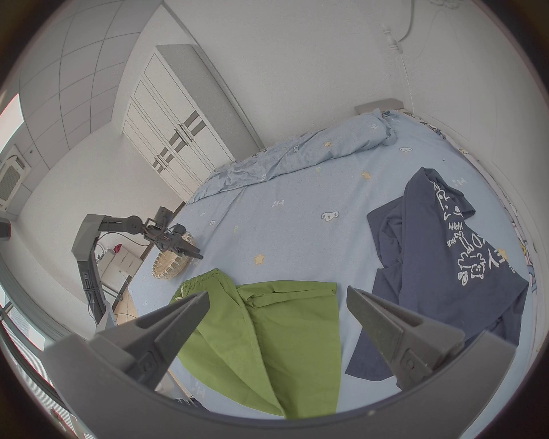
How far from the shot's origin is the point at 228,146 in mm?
1356

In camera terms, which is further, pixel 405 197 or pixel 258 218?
pixel 258 218

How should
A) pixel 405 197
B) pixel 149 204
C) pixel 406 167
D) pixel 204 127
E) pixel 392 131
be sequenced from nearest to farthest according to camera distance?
pixel 405 197, pixel 406 167, pixel 392 131, pixel 204 127, pixel 149 204

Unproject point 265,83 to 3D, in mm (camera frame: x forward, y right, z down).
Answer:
(1186, -87, -1399)

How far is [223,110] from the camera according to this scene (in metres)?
1.316

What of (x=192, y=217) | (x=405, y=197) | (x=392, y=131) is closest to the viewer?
(x=405, y=197)

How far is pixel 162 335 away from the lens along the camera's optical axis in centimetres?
4.0

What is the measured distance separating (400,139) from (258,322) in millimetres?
840

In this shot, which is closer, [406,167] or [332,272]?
[332,272]

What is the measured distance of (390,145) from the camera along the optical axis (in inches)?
18.62

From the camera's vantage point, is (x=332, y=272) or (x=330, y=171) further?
(x=330, y=171)

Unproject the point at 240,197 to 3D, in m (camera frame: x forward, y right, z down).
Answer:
(0.785, -0.179, -0.120)

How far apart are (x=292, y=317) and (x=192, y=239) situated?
54.8cm

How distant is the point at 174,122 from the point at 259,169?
51.87 inches

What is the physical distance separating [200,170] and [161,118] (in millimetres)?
786

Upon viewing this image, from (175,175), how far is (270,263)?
87.70 inches

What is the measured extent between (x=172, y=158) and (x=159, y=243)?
71.50 inches

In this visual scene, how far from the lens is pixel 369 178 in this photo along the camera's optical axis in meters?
0.420

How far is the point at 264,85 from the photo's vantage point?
1.202 meters

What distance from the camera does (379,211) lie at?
0.325 m

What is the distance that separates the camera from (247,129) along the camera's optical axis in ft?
5.352

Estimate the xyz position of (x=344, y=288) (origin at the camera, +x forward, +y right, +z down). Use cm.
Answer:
(25.8, 13.9, 13.5)

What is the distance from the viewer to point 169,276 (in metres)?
0.514
